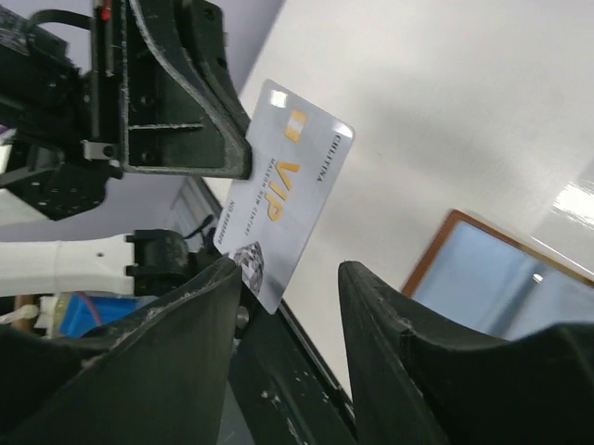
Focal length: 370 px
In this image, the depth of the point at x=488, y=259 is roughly 270 millimeters.
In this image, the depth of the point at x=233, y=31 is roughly 664 millimeters.
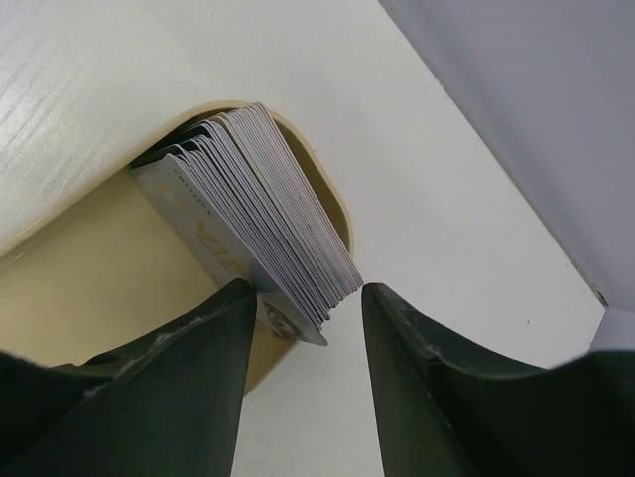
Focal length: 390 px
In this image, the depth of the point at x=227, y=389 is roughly 96 millimeters.
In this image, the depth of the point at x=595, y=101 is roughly 239 millimeters.
